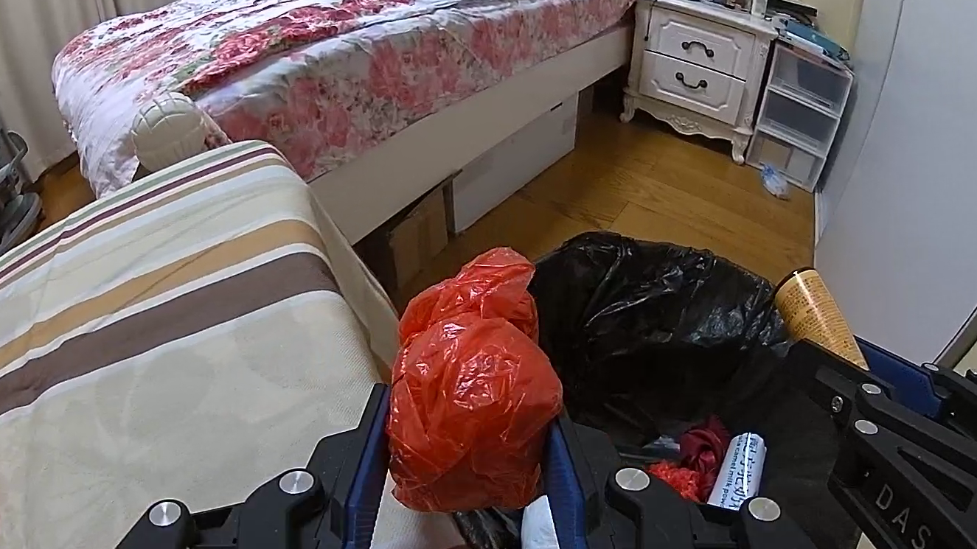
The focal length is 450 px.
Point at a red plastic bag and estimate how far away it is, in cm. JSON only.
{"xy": [475, 388], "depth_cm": 9.3}
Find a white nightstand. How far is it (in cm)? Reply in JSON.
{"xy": [700, 59], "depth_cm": 133.7}
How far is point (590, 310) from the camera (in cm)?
31.1
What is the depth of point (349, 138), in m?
0.70
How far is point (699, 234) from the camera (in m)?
1.19
